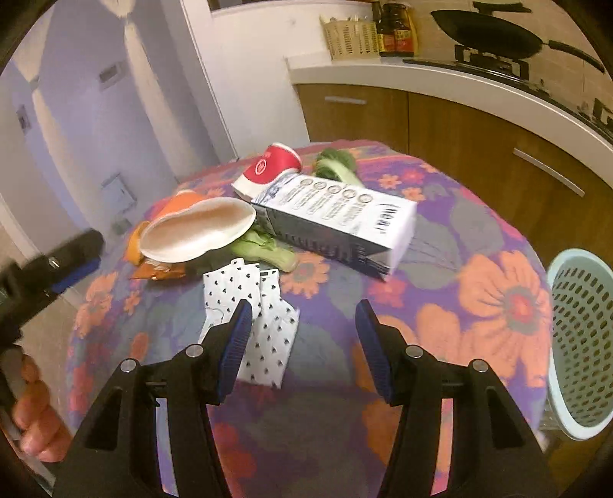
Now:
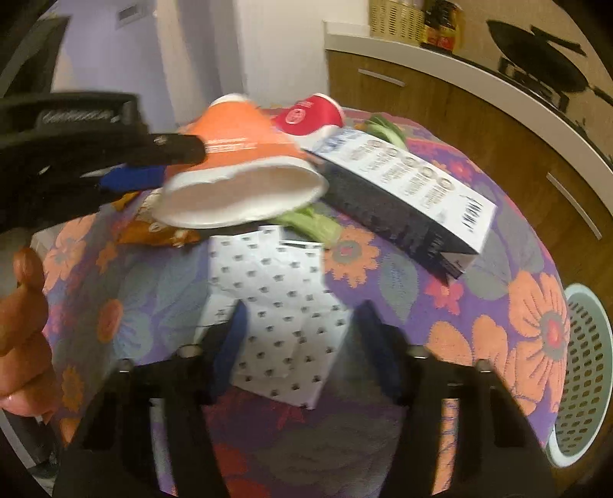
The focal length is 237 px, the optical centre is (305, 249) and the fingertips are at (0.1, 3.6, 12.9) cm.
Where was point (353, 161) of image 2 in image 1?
[287, 203]
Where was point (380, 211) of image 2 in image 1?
[314, 236]
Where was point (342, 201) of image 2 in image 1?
[288, 235]
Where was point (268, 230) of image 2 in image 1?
[235, 262]
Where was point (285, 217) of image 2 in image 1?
[253, 254]
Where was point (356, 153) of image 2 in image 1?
[289, 195]
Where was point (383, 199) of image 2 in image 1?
[311, 227]
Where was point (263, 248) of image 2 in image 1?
[236, 276]
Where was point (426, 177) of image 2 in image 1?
[348, 198]
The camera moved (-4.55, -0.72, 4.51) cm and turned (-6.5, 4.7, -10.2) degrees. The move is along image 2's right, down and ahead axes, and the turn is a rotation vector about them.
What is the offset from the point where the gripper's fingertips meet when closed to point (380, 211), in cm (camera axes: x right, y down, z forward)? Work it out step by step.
Match in image 1: (314, 236)
Lens distortion: small
Without the rotation = (314, 236) rotated by (6.5, -4.7, 10.2) degrees = (299, 209)
Shift in x = 299 - 380 = -81 px
Pixels from centre = 299 - 305 = -6 px
Depth = (focal length * move right - pixels from centre * move ahead) / shift = (237 * (-4.55) - (-6) * 4.51) / (-81) = (-1078.35 - (-27.06)) / (-81) = -1051.29 / (-81) = 13.0 cm
Right of the camera ≈ 4.3 cm
Down from the camera ≈ -2.1 cm
Offset = (right, down, depth) - fingertips = (4.3, -2.1, 13.0) - (0.1, 3.6, 12.9) = (4.2, -5.7, 0.1) cm
Would the fingertips close on that exact spot? no
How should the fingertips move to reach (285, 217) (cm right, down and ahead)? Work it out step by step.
Match in image 1: (253, 254)
Lens distortion: small
Without the rotation = (253, 254) rotated by (6.5, -4.7, 10.2) degrees = (234, 216)
Shift in x = 234 - 285 = -51 px
Pixels from centre = 234 - 305 = -71 px
Depth = (focal length * move right - pixels from centre * move ahead) / shift = (237 * (-4.55) - (-71) * 4.51) / (-51) = (-1078.35 - (-320.21)) / (-51) = -758.14 / (-51) = 14.9 cm
Right of the camera = (x - centre x) * depth / focal length = (285 - 305) * 14.9 / 237 = -1.3 cm
Down from the camera = (y - centre y) * depth / focal length = (217 - 249) * 14.9 / 237 = -2.0 cm
Offset = (right, down, depth) - fingertips = (-1.3, -2.0, 14.9) - (0.1, 3.6, 12.9) = (-1.4, -5.6, 2.0) cm
Would the fingertips close on that exact spot? no
